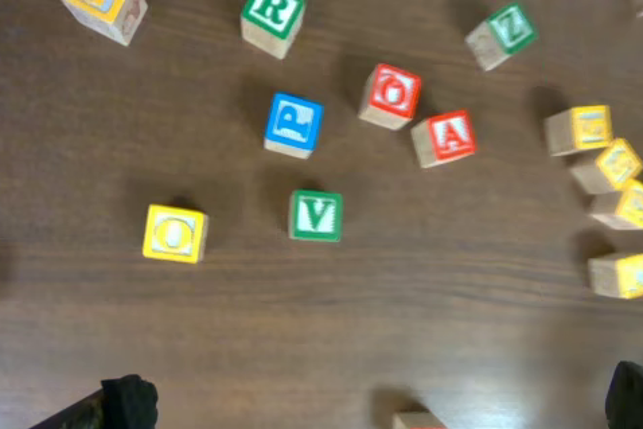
depth from camera for the block seen at 176,226
Report lengths in mm. A rough figure will do. Don't use digits.
Two hundred fifty-six millimetres
What gripper opening do I need for the block seen at 176,226? Report lengths in mm. A rough figure will do. Don't use digits.
Thirty-four millimetres
